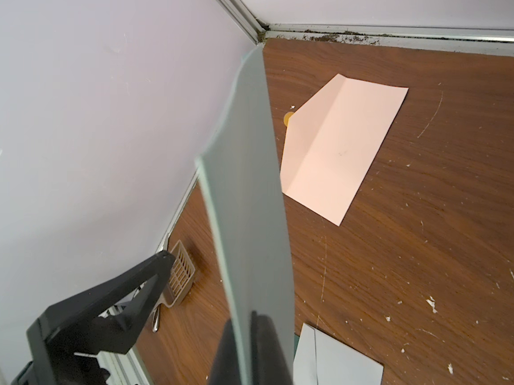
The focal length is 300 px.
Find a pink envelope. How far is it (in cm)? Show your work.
Position in the image: (338, 127)
Endpoints: (299, 202), (361, 80)
Size in the image = sqrt((361 - 299)**2 + (202 - 80)**2) = 137 px
Real size ~ 23.6 cm
Depth = focal length * real size / size in the image = 300 * 23.6 / 137 = 51.7 cm
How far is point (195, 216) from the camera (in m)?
0.672
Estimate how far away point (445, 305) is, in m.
0.350
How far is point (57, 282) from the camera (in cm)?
61.9
